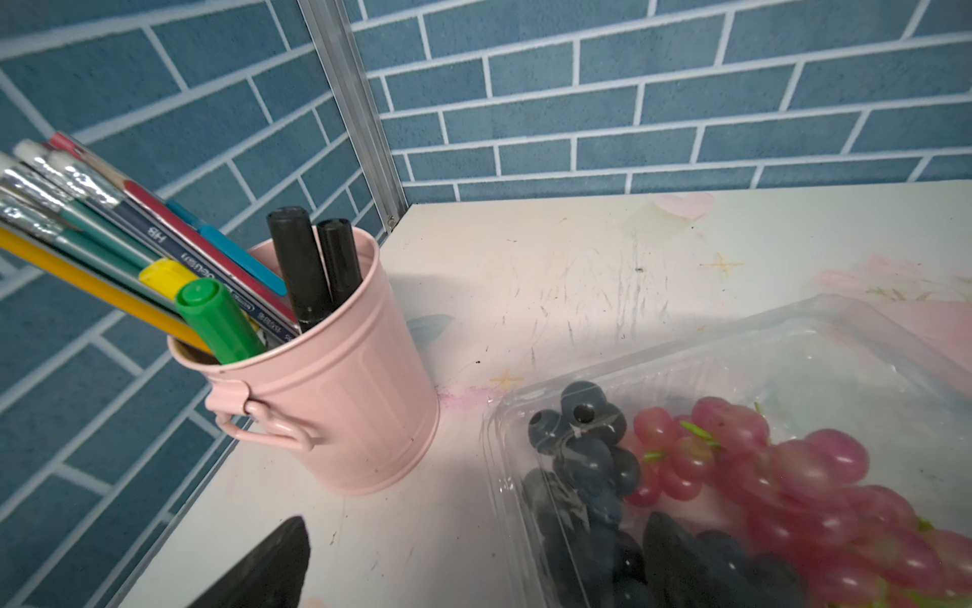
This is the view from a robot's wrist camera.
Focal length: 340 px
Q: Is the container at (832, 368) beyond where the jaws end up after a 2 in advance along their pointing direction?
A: Yes.
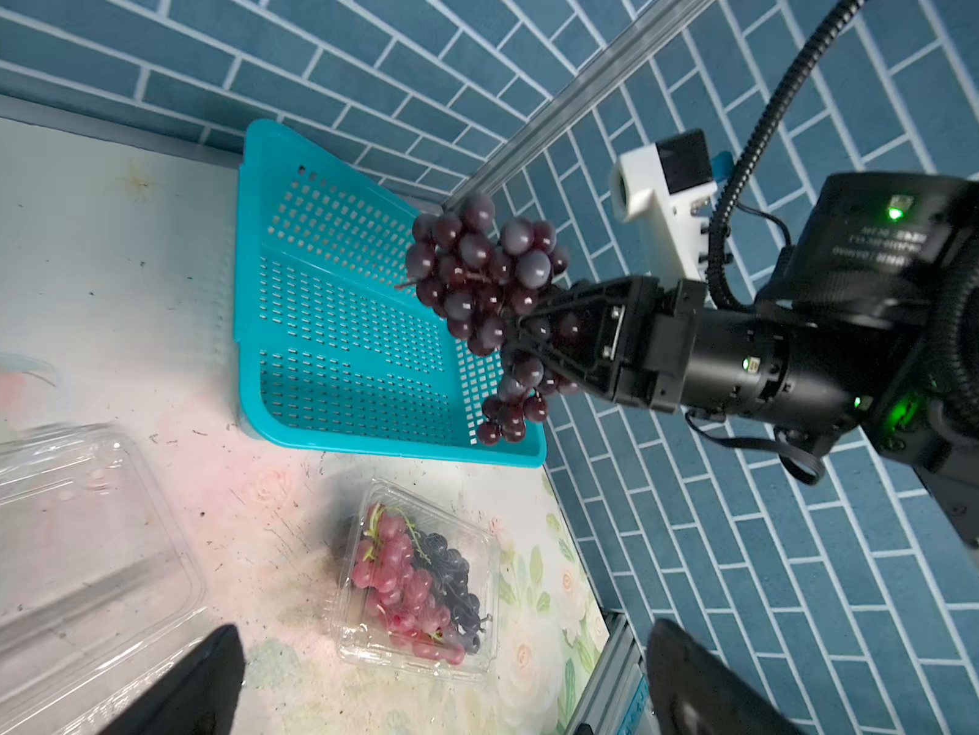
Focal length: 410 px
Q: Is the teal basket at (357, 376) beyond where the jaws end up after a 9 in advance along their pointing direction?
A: Yes.
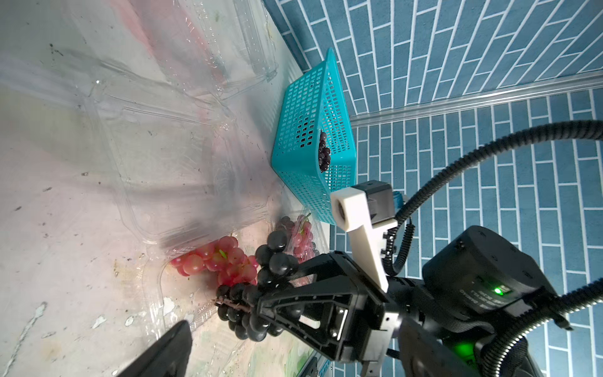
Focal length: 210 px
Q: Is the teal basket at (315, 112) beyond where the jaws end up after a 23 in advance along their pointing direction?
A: No.
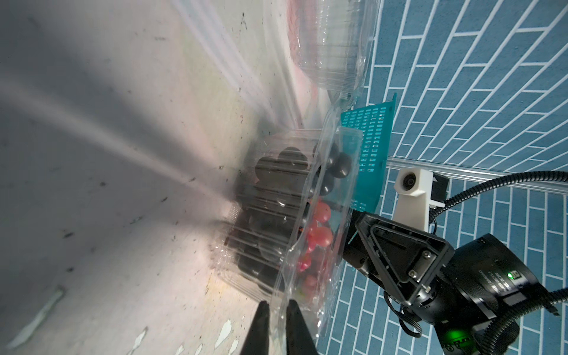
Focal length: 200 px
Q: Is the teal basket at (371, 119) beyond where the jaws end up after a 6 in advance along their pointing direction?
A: Yes.
